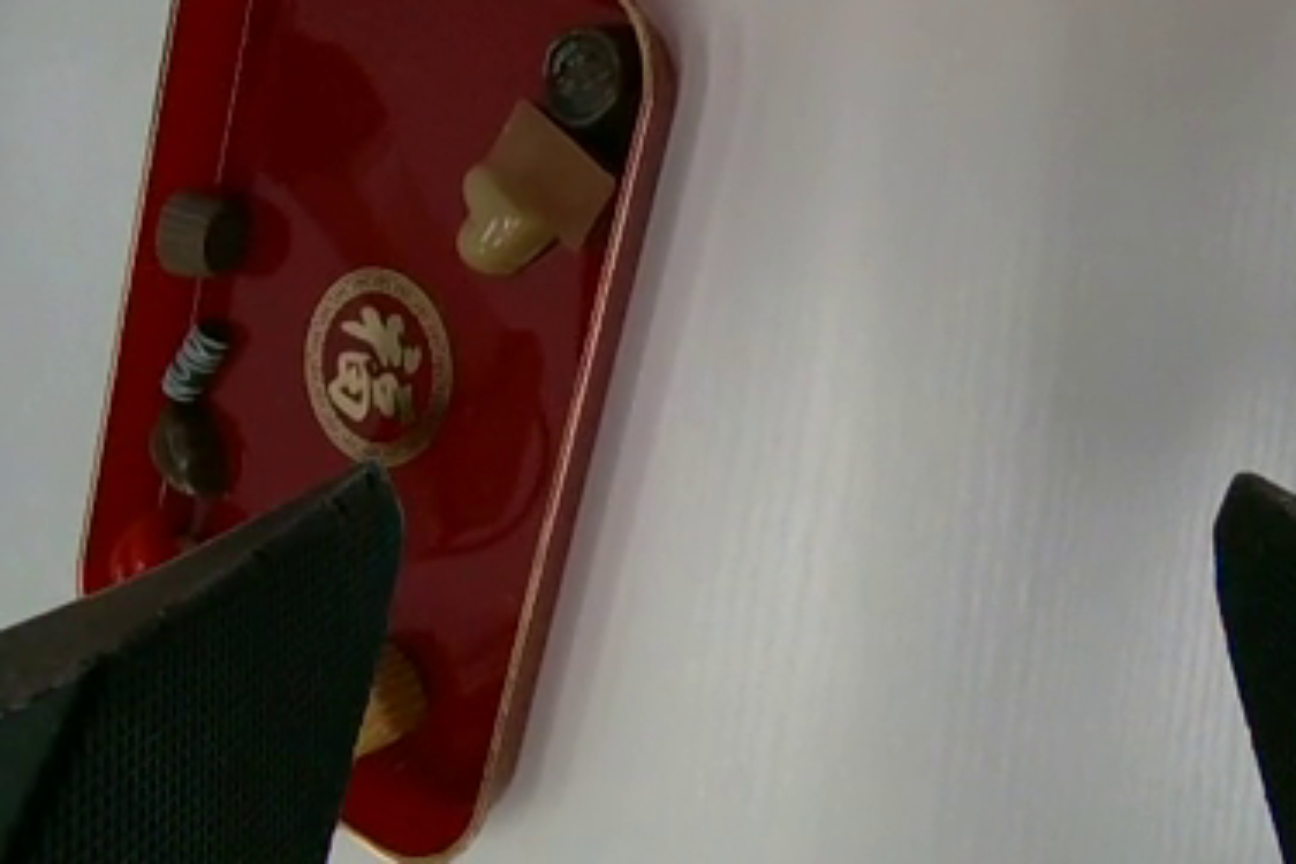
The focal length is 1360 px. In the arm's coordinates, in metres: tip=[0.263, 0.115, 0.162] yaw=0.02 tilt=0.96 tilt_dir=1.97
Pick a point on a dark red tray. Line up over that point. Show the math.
Dark red tray: at (357, 46)
Spot straight below the gripper: (1148, 417)
Error right in the image ≈ -0.219 m
Error up in the image ≈ 0.094 m
Image right, in the arm's axes = (cos(yaw), sin(yaw)) = (cos(0.02), sin(0.02)) = (1.000, 0.020)
Image up, in the arm's axes = (-sin(yaw), cos(yaw)) = (-0.020, 1.000)
Move = error right * image right + error up * image up = -0.219 * (1.000, 0.020) + 0.094 * (-0.020, 1.000) = (-0.221, 0.090) m
Goal = tip + move = (0.263, 0.115) + (-0.221, 0.090) = (0.042, 0.205) m
Distance to move = sqrt((-0.221)^2 + 0.090^2) = 0.239 m
Lined up already (within 0.02 m)? 0.239 >= 0.02, so no
